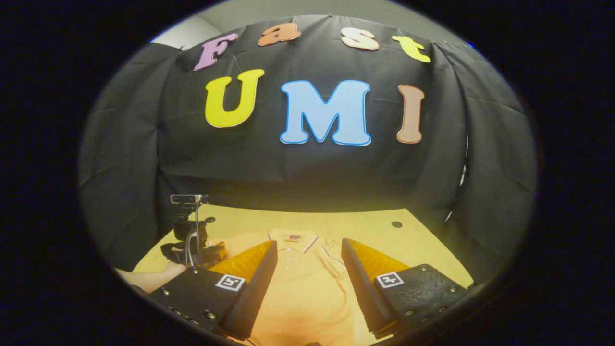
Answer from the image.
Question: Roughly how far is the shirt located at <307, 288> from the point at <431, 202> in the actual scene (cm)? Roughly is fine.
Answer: Roughly 71 cm in a straight line.

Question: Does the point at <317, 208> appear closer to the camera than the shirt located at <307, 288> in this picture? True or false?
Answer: False.

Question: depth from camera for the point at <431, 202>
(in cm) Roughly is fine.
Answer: 59 cm or so.

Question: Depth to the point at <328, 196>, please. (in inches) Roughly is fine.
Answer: Roughly 25 in from the viewpoint.

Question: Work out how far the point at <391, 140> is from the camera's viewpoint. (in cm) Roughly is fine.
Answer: Estimated at 54 cm.

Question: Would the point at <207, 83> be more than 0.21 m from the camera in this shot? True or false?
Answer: True.

